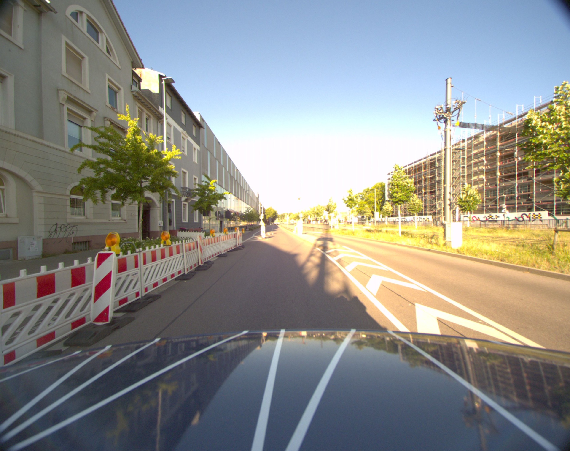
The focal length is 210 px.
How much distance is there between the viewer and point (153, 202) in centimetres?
1762

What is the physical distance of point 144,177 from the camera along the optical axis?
9526mm

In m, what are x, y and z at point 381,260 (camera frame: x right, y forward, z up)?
(4.02, 8.71, -1.45)

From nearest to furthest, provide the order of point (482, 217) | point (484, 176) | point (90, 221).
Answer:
point (90, 221)
point (482, 217)
point (484, 176)

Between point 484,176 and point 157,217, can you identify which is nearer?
point 157,217

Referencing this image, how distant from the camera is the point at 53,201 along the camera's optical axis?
9627 mm

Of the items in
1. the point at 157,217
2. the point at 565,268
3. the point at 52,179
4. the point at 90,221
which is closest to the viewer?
the point at 565,268

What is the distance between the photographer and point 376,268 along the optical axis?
725cm

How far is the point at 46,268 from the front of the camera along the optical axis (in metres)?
7.75

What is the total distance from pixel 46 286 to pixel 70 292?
1.07 ft

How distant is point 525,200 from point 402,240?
142 ft

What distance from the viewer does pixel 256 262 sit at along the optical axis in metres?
9.21

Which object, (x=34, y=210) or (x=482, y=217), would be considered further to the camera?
(x=482, y=217)

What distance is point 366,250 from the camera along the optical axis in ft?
37.8

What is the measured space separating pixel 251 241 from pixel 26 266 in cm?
1348

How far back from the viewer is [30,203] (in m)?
8.85

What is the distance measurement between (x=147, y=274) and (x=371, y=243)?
14.1m

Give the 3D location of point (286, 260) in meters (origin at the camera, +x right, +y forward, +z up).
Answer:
(0.07, 9.48, -1.57)

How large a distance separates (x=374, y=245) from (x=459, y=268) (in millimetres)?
6753

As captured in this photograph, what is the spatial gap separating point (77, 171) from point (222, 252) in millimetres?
7577

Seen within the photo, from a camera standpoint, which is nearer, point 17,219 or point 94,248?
point 17,219

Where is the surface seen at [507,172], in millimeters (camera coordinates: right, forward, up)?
(49019, 46270, 11644)

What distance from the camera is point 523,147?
313 inches
